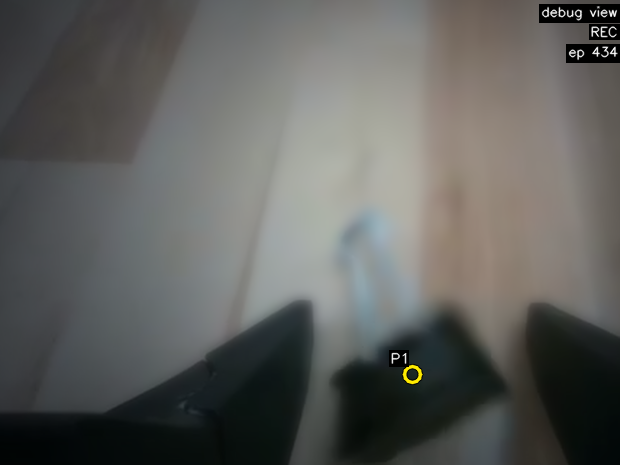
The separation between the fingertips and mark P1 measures 1.6 centimeters.
